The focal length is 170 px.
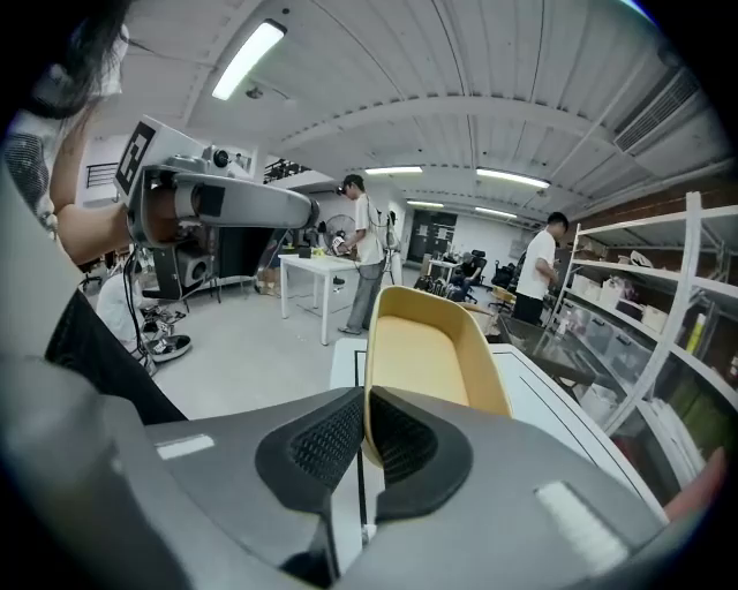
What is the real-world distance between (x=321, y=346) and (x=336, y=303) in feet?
3.667

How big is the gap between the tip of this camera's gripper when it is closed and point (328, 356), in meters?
1.577

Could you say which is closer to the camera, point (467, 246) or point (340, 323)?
point (340, 323)

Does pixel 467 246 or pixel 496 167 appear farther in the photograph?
pixel 467 246

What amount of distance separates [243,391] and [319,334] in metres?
0.961

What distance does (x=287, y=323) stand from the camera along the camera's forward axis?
1987 mm

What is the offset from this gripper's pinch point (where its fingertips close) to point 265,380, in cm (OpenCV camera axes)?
(-78.3, 57.2, 106.4)

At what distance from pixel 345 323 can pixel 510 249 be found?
6295mm

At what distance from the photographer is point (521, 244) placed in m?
4.753

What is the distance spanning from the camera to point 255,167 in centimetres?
256.7

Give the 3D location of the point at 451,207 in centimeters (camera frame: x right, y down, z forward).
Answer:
(280.2, -309.8, 512.9)

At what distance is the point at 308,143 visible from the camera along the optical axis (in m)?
2.794

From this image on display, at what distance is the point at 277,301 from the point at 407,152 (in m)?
3.785

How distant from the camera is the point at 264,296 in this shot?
8.422 ft

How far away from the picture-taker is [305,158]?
3.506 meters

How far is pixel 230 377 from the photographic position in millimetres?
1100

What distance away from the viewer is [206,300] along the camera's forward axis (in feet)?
6.951

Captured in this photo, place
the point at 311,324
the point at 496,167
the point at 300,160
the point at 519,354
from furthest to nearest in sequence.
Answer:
1. the point at 300,160
2. the point at 496,167
3. the point at 311,324
4. the point at 519,354

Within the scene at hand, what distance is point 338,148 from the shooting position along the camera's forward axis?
9.837 feet

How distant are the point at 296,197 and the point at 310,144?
4.371 meters

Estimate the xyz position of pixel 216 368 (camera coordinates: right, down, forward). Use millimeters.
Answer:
(-1269, 570, 1134)

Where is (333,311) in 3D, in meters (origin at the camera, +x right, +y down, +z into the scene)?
(-0.488, 0.166, 2.473)

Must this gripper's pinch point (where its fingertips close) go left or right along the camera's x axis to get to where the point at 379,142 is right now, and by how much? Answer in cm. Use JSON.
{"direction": "right", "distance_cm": 23.9}

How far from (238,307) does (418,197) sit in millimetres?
5860

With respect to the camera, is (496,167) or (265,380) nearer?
(265,380)

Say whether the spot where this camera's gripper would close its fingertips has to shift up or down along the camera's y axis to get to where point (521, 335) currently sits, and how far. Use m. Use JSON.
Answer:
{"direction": "down", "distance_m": 0.190}

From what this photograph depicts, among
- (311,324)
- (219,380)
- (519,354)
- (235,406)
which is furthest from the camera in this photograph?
(311,324)
